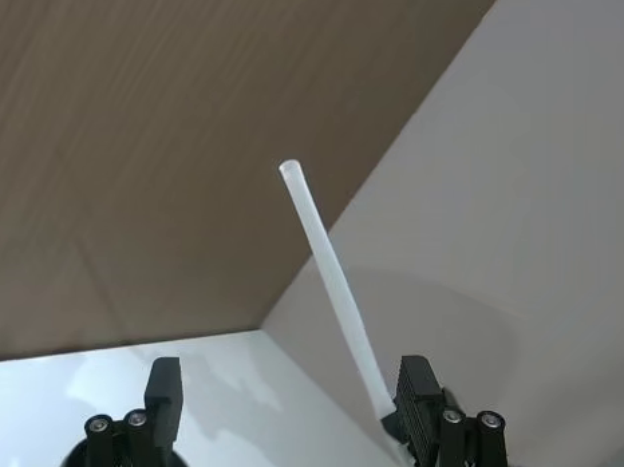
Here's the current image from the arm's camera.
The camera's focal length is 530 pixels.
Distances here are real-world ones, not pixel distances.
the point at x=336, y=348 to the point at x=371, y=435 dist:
0.137m
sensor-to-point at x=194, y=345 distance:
0.682m
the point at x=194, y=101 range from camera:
0.436m
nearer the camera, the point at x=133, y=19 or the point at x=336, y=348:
the point at x=133, y=19
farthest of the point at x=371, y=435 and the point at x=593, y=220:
the point at x=371, y=435
